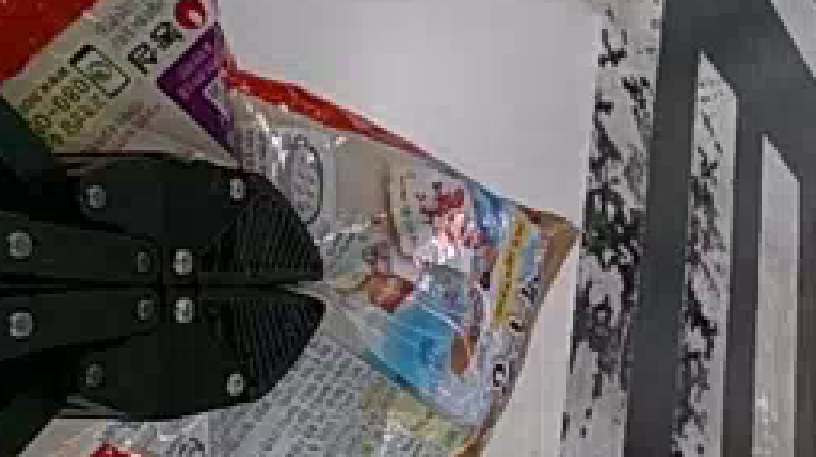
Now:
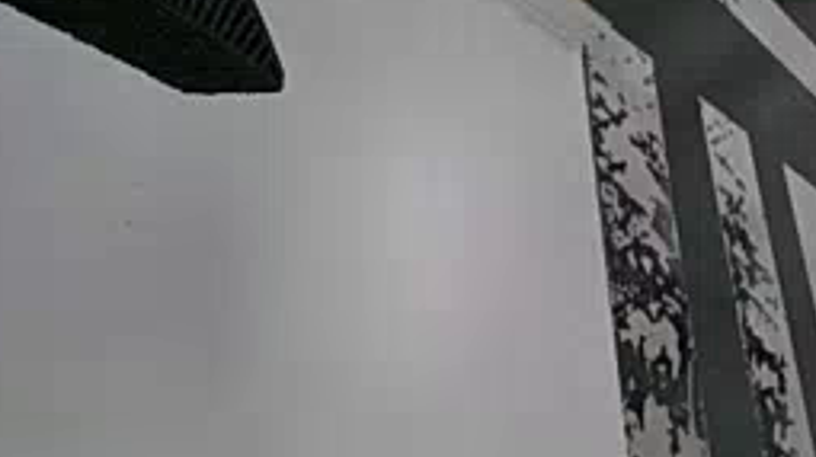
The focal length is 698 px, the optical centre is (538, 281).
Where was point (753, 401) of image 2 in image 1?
[679, 361]
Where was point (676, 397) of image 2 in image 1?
[608, 345]
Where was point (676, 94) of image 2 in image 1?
[679, 43]
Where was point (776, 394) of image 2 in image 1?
[701, 358]
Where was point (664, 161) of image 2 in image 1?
[650, 110]
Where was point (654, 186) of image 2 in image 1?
[635, 134]
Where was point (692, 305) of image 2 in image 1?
[644, 259]
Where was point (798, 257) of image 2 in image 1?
[754, 231]
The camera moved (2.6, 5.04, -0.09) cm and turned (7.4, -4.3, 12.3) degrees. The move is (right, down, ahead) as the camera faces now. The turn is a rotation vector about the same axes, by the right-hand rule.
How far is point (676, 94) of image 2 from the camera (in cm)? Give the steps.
In image 1: (679, 43)
Lens distortion: small
With the camera's turn undone = (679, 43) rotated by (-7.4, 4.3, -12.3) degrees = (684, 107)
Disparity in y = 107 - 94 = 13 px
Pixels from centre = 107 - 281 = -174 px
Depth = (focal length × move down - pixels from centre × move ahead) / disparity = (698 × 5.04 - (-174) × (-0.09)) / 13 = (3517.92 - 15.66) / 13 = 3502.26 / 13 = 269.4 cm
